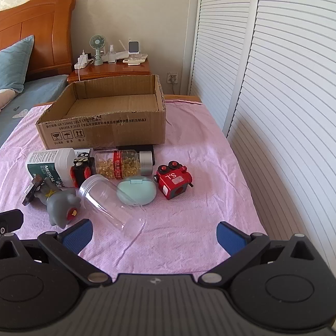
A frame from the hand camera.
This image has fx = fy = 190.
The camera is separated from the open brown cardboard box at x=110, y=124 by 329 millimeters.
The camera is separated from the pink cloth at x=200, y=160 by 364 millimeters.
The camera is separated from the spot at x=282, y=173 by 464 millimeters.
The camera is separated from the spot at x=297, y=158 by 403 millimeters.
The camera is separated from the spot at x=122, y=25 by 1042 millimeters.
